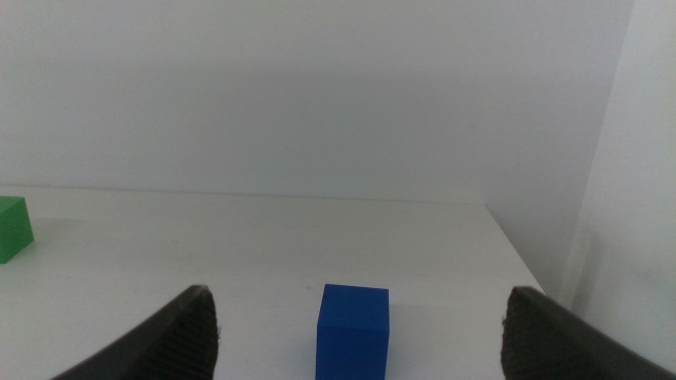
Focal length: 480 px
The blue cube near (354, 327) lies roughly 21.2 cm from the fingertips.
